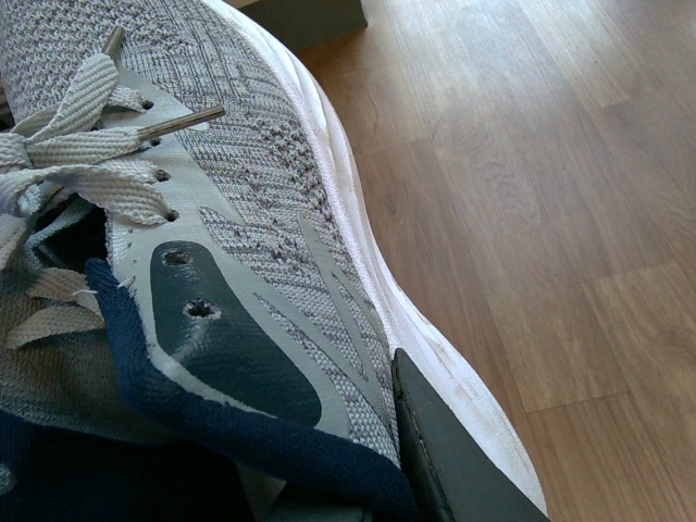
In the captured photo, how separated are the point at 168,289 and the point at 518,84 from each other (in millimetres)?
719

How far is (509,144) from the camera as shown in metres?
0.616

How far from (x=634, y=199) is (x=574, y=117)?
0.150 metres

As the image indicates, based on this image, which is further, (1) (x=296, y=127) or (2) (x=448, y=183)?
(2) (x=448, y=183)

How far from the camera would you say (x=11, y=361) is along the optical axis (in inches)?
3.76

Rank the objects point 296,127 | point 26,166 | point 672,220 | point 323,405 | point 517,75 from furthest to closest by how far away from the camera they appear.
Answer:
point 517,75, point 672,220, point 296,127, point 26,166, point 323,405

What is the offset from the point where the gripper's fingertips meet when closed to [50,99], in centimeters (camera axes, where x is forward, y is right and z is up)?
(1.6, -8.8, 6.8)

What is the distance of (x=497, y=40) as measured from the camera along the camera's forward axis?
0.707m

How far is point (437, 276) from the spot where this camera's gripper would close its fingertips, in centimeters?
47.0

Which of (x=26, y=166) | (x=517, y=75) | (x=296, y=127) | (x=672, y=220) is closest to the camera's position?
(x=26, y=166)

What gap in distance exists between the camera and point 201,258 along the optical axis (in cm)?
7.0

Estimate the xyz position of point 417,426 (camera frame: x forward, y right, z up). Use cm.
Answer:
(7.1, 1.1, -2.7)

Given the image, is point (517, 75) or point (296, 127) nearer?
point (296, 127)

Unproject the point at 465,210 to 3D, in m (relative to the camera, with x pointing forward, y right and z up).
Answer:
(0.588, 0.160, 0.076)

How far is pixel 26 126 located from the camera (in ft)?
0.308

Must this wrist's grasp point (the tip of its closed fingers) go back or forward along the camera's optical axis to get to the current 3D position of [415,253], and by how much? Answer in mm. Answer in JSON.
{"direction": "forward", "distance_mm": 476}

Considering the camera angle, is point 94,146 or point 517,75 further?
point 517,75

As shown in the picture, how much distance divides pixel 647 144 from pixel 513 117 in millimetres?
175

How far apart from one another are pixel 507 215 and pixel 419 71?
1.021 feet

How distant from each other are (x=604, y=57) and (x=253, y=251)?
29.89 inches

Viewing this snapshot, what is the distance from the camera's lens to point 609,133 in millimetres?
586

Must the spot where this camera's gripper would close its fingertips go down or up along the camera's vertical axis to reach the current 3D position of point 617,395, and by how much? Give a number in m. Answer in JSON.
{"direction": "down", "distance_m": 0.115}

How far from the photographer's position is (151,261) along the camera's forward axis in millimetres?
67

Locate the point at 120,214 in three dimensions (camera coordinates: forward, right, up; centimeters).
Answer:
(7.6, -4.0, 0.9)

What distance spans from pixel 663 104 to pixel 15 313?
73.9 cm

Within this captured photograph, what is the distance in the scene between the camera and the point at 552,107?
625 mm

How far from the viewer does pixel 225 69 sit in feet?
0.400
